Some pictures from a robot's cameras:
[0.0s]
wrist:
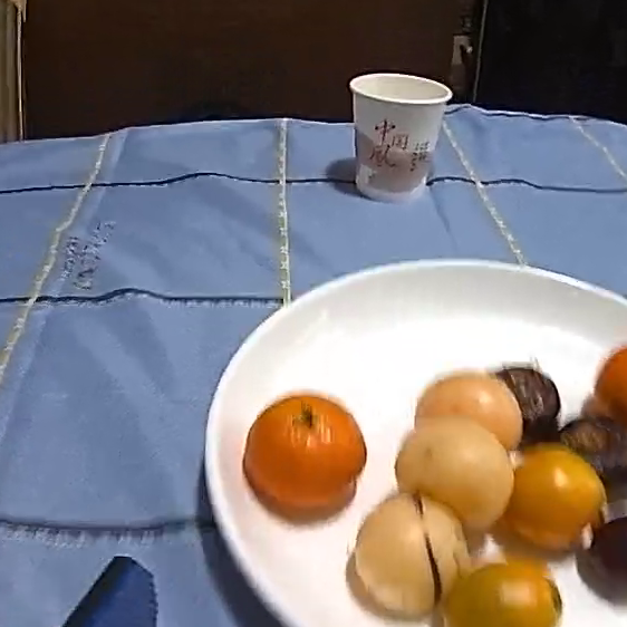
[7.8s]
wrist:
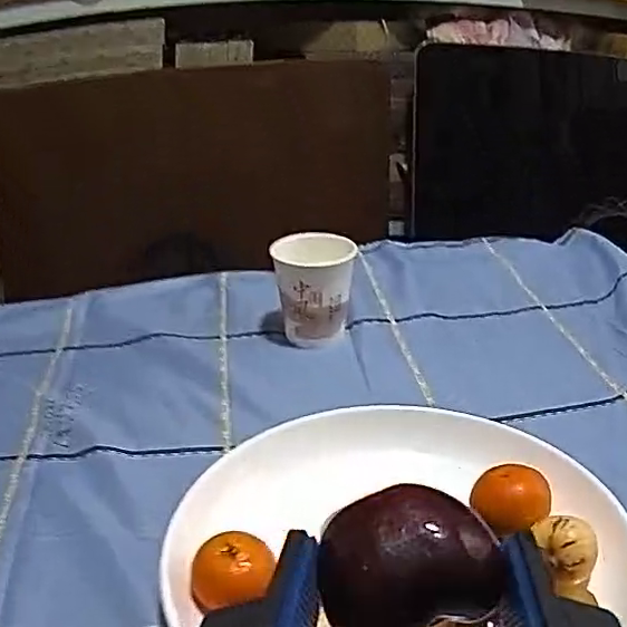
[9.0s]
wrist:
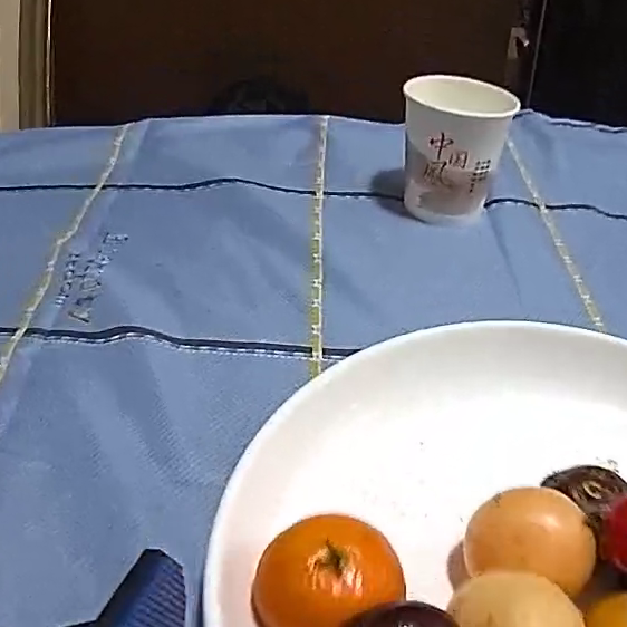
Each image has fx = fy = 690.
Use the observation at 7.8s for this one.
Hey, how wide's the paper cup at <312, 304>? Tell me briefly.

About 63 mm, judging by the image.

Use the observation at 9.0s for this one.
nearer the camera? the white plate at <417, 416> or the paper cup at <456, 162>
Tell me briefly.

The white plate, I think.

